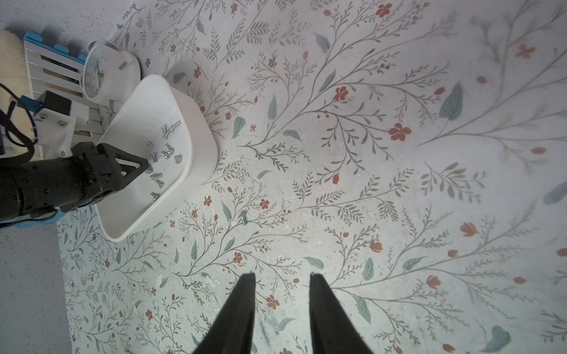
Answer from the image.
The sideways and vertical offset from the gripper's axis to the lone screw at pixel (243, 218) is 0.056 m left and 0.093 m down.
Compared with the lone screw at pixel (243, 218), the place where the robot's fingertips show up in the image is lower.
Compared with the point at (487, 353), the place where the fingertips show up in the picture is higher.
